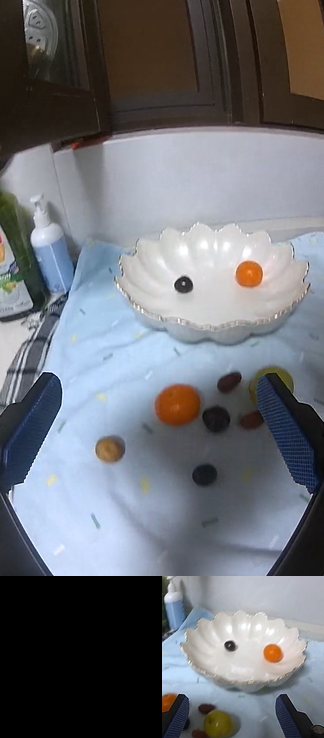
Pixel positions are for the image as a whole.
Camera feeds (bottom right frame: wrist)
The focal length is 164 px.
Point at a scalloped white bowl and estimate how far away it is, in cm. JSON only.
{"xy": [203, 639], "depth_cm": 42.6}
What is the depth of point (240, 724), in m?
0.262
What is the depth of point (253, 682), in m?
0.250
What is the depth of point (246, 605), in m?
0.479
